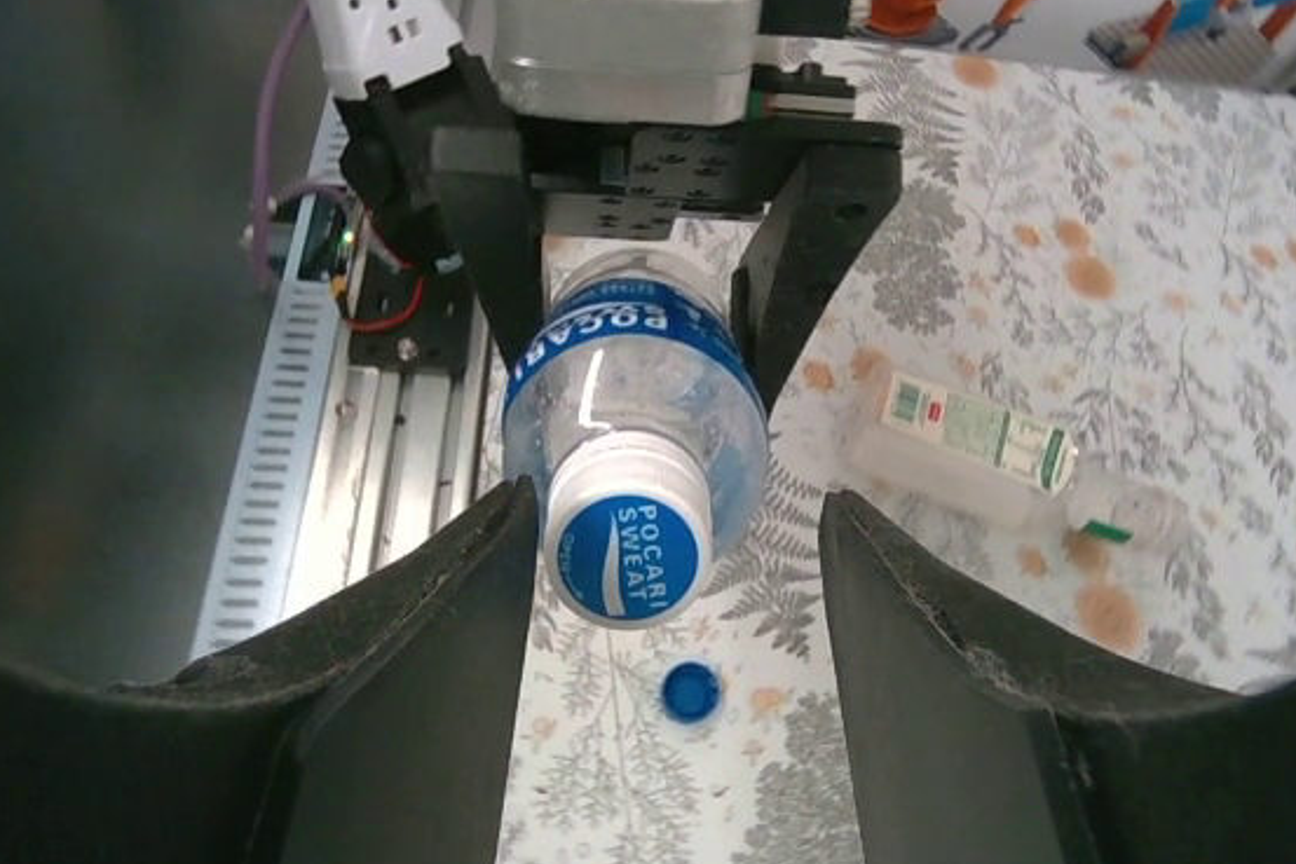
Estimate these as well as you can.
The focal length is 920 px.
Query: If the arm carries something sideways from the slimmer bottle @ (990, 446) to the loose blue cap @ (690, 694), which direction does it move across the picture, left or right?
Result: left
Query: Suppose the lens is sharp at the distance of the blue-and-white cap @ (629, 549). Is the slimmer bottle @ (990, 446) blurry from being behind the focus or in front of the focus?
Result: behind the focus
Query: Measuring sideways from the slimmer bottle @ (990, 446), which edge of the frame, left or right, could a ruler reach in the shortest distance?
Result: right
Query: Suppose you skip the loose blue cap @ (690, 694) except when it is nearer the camera than the blue-and-white cap @ (629, 549). Do you skip the loose blue cap @ (690, 694)?
Result: yes
